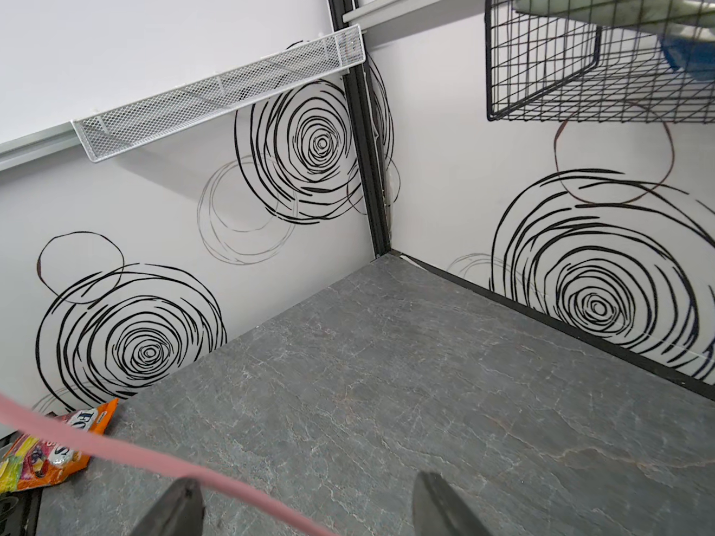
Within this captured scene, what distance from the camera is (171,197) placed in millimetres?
594

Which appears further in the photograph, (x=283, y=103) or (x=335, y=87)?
(x=335, y=87)

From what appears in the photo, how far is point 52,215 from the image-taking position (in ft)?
1.64

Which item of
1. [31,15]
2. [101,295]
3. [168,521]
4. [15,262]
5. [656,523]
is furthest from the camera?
[101,295]

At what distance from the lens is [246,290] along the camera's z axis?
28.37 inches

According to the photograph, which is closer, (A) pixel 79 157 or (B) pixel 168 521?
(B) pixel 168 521

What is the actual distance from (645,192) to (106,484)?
738mm

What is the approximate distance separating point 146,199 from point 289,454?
44.5 centimetres

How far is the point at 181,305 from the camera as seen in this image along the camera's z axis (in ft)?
2.14

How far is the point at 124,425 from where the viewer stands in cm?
51.5

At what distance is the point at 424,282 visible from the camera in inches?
27.56

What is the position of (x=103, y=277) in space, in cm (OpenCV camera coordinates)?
(-43.3, 1.5, 56.2)

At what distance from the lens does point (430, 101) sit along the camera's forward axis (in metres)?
0.65

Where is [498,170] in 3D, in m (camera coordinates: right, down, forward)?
(0.208, -0.136, 0.596)

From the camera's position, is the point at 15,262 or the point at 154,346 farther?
the point at 154,346

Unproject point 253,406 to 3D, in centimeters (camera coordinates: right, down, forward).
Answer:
(-15.4, 19.1, 50.8)

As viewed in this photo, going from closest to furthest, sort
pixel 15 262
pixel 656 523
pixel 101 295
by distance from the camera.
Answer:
pixel 656 523 < pixel 15 262 < pixel 101 295

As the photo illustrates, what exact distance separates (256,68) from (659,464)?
682mm

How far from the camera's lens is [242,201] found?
2.201 ft

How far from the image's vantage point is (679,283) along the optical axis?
1.514 ft

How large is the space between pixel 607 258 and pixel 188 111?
61.4 centimetres

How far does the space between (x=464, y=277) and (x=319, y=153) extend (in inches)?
14.29

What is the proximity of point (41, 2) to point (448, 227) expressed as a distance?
2.288 ft
